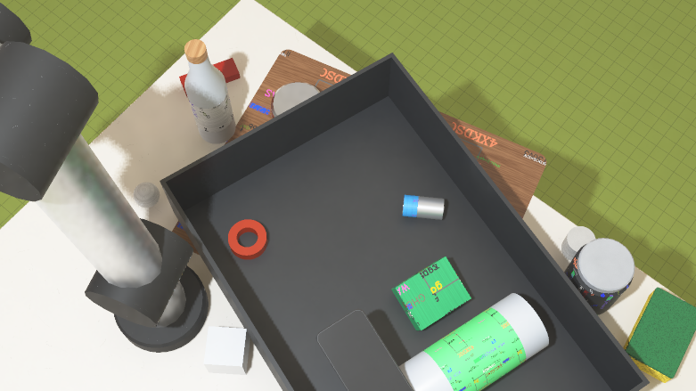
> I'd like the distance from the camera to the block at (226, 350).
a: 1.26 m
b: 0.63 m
a
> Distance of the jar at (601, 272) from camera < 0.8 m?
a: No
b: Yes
a
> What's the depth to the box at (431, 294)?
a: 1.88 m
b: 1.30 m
b
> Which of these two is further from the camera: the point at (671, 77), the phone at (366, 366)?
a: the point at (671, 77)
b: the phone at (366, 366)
a
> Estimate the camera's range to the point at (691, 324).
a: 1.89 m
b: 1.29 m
b
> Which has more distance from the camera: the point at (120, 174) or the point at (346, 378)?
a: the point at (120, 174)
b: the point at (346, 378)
a
